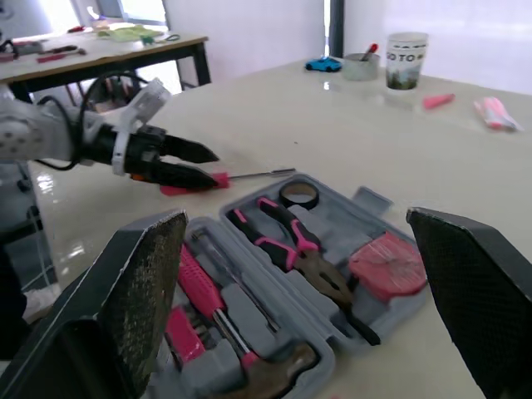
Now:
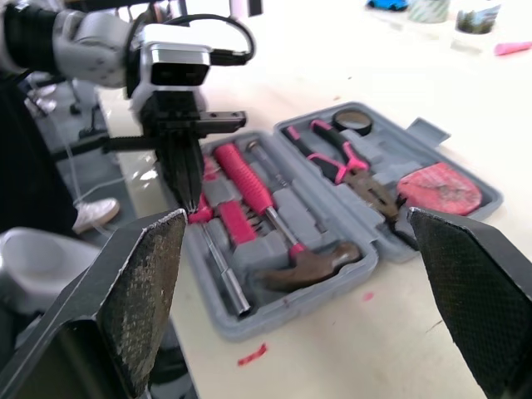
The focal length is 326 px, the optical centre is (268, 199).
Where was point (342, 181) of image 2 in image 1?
[292, 267]
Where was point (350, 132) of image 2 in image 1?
[297, 208]
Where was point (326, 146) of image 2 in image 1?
[274, 226]
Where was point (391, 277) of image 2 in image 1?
[354, 375]
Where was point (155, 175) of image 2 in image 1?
hidden
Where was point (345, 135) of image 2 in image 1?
[292, 212]
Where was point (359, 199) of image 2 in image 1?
[311, 287]
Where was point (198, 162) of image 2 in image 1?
hidden
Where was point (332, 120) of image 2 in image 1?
[278, 195]
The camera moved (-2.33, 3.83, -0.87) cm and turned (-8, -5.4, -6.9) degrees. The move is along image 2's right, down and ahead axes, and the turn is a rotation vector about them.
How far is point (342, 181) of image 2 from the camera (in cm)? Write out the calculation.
Match in image 1: (292, 267)
Lens distortion: small
Without the rotation = (292, 267) rotated by (8, 5.4, 6.9) degrees = (317, 225)
Parallax in y = 225 − 181 = 44 px
Pixels from centre = 225 − 199 = 26 px
Depth = (focal length × move down − pixels from centre × move ahead) ÷ parallax = (326 × 3.83 − 26 × (-0.87)) ÷ 44 = (1248.58 − (-22.62)) ÷ 44 = 1271.2 ÷ 44 = 28.9 cm
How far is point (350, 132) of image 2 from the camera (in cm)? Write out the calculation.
Match in image 1: (297, 208)
Lens distortion: small
Without the rotation = (297, 208) rotated by (8, 5.4, 6.9) degrees = (330, 168)
Parallax in y = 168 − 132 = 36 px
Pixels from centre = 168 − 199 = -31 px
Depth = (focal length × move down − pixels from centre × move ahead) ÷ parallax = (326 × 3.83 − (-31) × (-0.87)) ÷ 36 = (1248.58 − 26.97) ÷ 36 = 1221.61 ÷ 36 = 33.9 cm
